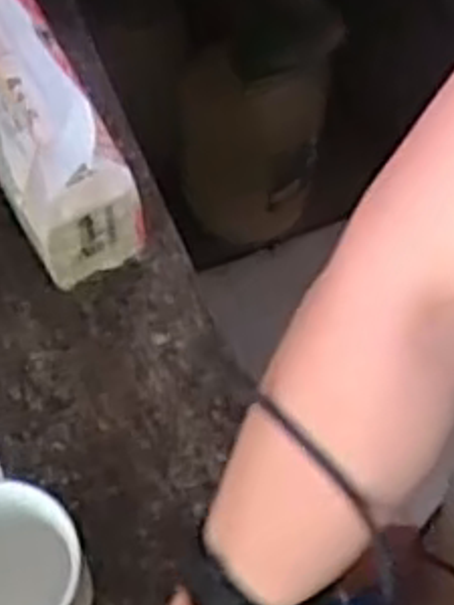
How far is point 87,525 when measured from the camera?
66.1 cm

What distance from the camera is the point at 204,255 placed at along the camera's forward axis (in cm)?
152.5

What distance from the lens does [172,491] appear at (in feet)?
2.203

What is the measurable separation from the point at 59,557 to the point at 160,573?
8.9cm

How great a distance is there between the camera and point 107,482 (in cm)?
67.5

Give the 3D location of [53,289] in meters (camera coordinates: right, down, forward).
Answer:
(-0.106, -0.008, 0.716)

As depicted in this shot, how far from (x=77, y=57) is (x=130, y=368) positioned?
21.3cm

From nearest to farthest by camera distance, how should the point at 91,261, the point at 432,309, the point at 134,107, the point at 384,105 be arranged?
the point at 432,309
the point at 91,261
the point at 134,107
the point at 384,105

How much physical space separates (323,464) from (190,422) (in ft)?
0.761

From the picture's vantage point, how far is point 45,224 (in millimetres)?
634

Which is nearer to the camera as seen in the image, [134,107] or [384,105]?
[134,107]

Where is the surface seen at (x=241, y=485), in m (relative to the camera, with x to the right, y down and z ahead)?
(0.006, 0.075, 0.490)

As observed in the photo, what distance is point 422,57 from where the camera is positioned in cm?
132.1

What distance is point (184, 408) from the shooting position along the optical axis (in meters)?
0.687

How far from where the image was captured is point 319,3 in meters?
1.233

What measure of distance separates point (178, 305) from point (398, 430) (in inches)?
11.24

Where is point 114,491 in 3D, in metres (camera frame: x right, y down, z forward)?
(-0.064, 0.106, 0.675)

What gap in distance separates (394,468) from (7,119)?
0.305 metres

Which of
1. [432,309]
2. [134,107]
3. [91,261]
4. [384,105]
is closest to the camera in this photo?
[432,309]

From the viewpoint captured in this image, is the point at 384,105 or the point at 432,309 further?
the point at 384,105

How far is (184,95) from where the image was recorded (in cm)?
119.0

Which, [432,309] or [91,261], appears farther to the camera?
[91,261]

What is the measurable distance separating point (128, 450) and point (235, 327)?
0.796m
